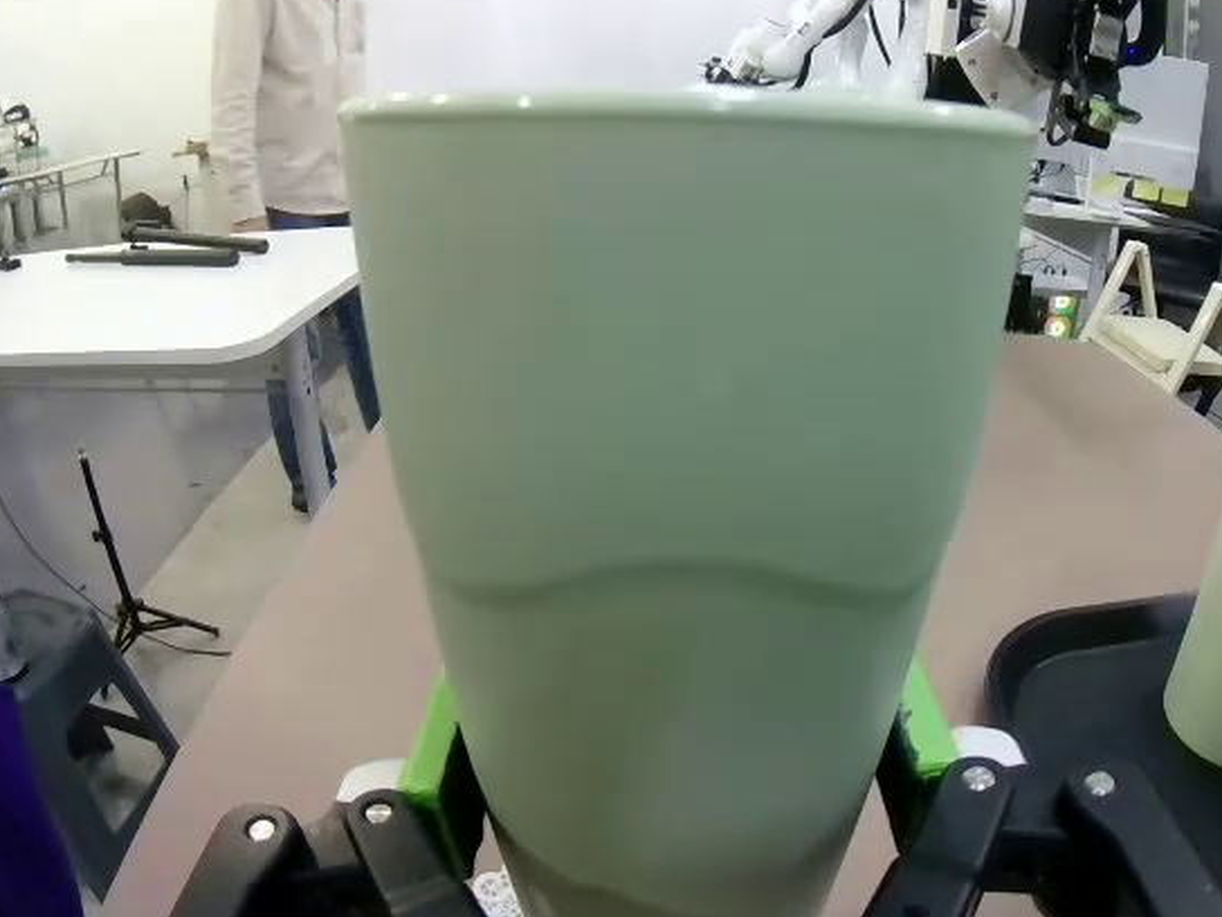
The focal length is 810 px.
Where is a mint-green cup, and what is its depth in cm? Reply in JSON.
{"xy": [672, 491], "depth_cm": 6.9}
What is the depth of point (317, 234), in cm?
113.1
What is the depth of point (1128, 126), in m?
1.85
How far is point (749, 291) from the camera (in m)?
0.06
